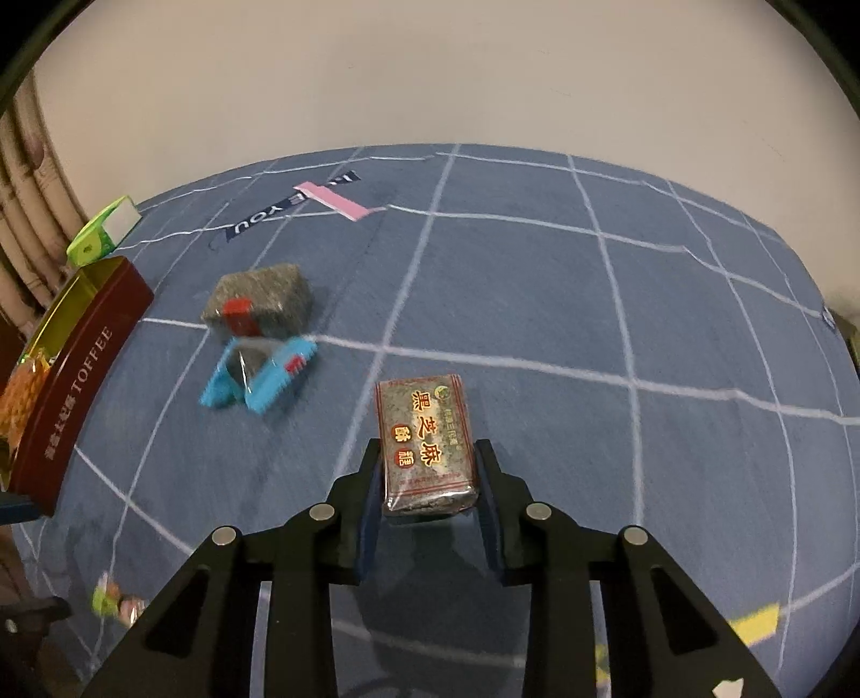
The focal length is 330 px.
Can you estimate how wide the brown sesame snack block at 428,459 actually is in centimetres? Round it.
Roughly 3 cm
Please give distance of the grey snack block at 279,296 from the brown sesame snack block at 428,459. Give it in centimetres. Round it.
Roughly 11 cm
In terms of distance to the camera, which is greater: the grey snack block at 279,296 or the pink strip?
The pink strip
